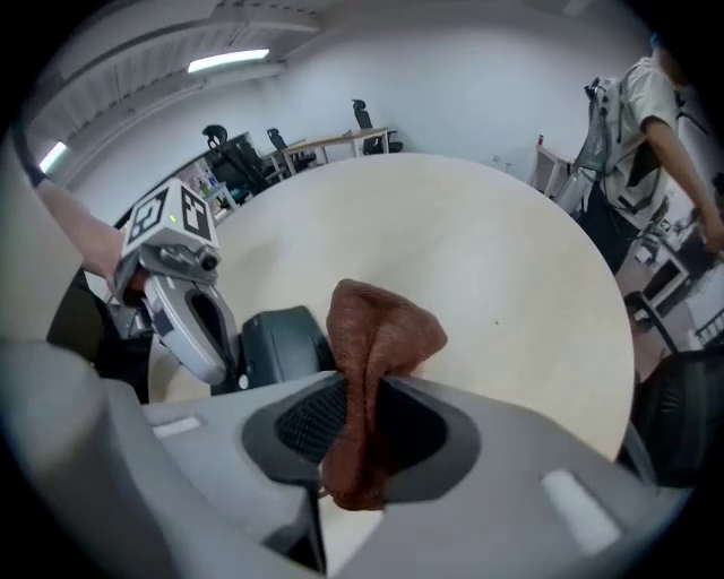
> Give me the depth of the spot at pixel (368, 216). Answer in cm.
29.9 centimetres
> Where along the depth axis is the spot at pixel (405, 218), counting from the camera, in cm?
27.9 centimetres
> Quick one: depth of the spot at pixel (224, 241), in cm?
35.8 centimetres
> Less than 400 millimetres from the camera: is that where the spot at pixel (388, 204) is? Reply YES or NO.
YES
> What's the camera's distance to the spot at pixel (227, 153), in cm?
74.8 centimetres
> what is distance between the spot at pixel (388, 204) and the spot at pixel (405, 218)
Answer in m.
0.063 metres
